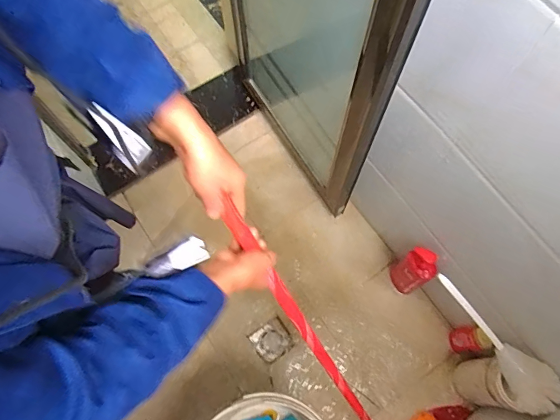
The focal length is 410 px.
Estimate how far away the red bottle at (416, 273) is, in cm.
112.3
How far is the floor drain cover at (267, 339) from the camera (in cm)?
119.2
